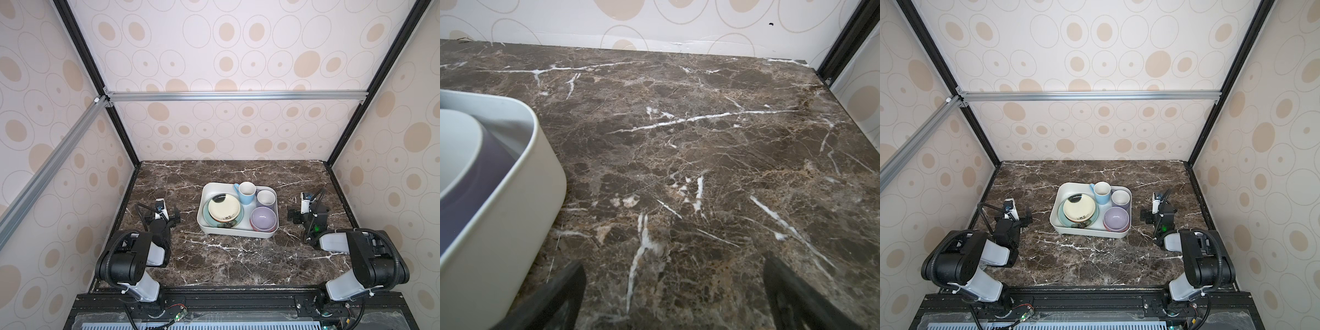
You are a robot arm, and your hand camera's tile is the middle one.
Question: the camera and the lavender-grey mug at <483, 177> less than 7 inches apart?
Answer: Yes.

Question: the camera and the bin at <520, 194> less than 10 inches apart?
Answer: Yes.

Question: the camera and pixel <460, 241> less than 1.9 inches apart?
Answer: No.

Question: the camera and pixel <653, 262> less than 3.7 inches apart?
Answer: No.

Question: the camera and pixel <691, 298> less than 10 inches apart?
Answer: Yes.

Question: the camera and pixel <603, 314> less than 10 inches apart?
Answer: Yes.

